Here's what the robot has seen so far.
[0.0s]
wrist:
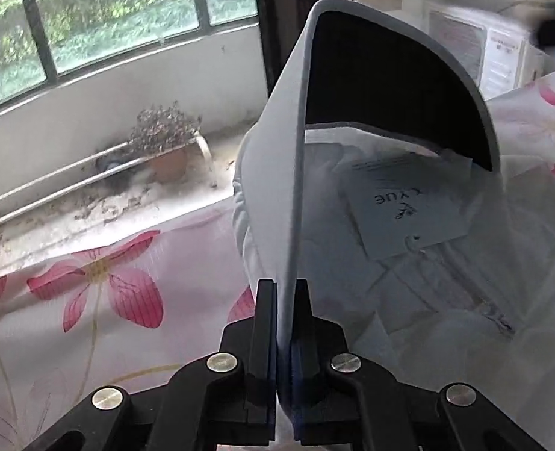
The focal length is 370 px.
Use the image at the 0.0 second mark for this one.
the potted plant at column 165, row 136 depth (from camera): 138.0 cm
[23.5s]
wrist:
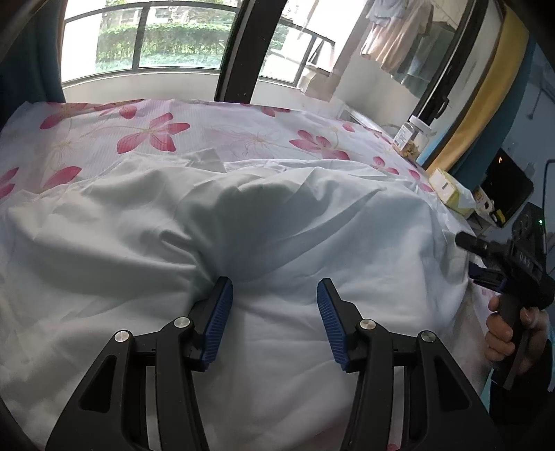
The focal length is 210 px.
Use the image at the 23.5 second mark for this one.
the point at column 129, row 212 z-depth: 10.3 cm
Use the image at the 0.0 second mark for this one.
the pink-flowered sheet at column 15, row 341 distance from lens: 17.9 cm
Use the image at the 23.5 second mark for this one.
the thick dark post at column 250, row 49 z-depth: 32.3 cm
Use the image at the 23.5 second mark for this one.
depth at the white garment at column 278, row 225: 12.9 cm
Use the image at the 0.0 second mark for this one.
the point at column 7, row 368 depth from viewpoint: 16.4 cm
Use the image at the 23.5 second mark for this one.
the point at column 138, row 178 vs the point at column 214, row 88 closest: The point at column 138, row 178
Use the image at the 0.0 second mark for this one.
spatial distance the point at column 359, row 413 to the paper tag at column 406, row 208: 16.9 cm
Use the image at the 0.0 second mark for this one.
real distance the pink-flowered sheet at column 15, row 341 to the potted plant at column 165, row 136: 130.3 cm
